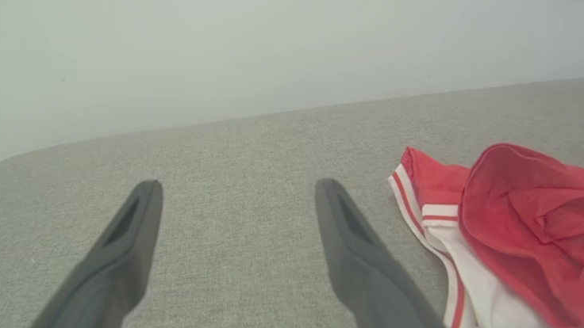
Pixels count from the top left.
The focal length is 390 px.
Depth of the point at (331, 29) from the viewer?
a) 16.9 in
b) 25.1 in
Answer: b)
the garment located at (580, 265) further from lens than the point at (262, 160)
a) Yes
b) No
Answer: b)
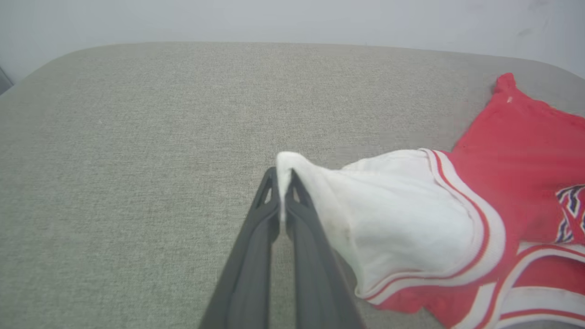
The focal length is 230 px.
Depth of the point at (440, 303) from the viewer?
a) 5.4 in
b) 3.2 in
Answer: a)
the point at (241, 30) further from lens than the point at (188, 277)
a) Yes
b) No
Answer: a)
